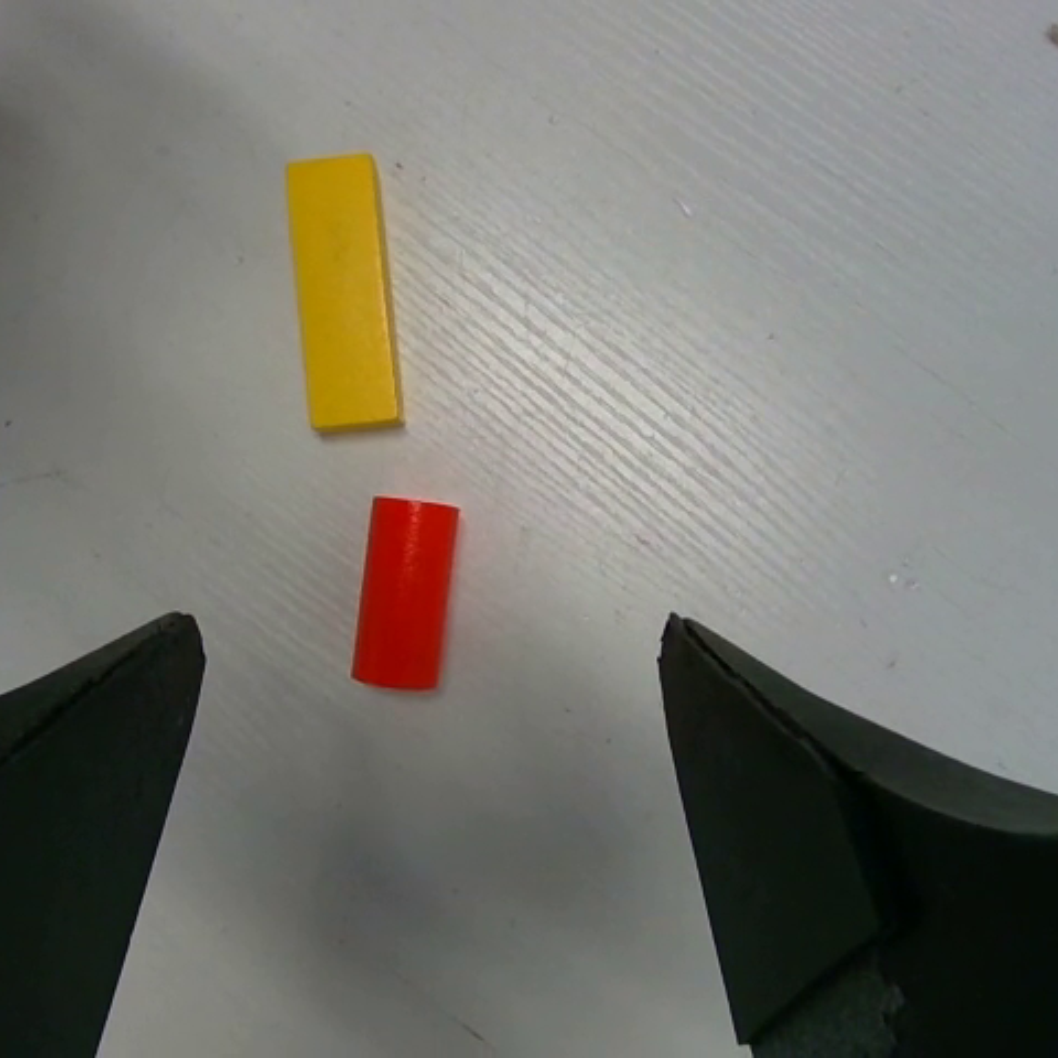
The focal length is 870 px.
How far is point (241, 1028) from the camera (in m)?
0.253
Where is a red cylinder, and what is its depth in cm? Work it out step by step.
Pixel: (404, 605)
Edges: (394, 689), (416, 500)
Span in the image = √((416 − 394)² + (689 − 500)²) = 190 px
Actual span ≈ 5.1 cm
Distance from the camera = focal length × actual span / span in the image = 870 × 5.1 / 190 = 23.4 cm
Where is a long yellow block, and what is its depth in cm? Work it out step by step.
Pixel: (336, 197)
Edges: (330, 160), (357, 425)
Span in the image = √((357 − 330)² + (425 − 160)²) = 266 px
Actual span ≈ 7.5 cm
Distance from the camera = focal length × actual span / span in the image = 870 × 7.5 / 266 = 24.5 cm
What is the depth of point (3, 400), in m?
0.259
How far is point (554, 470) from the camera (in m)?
0.247
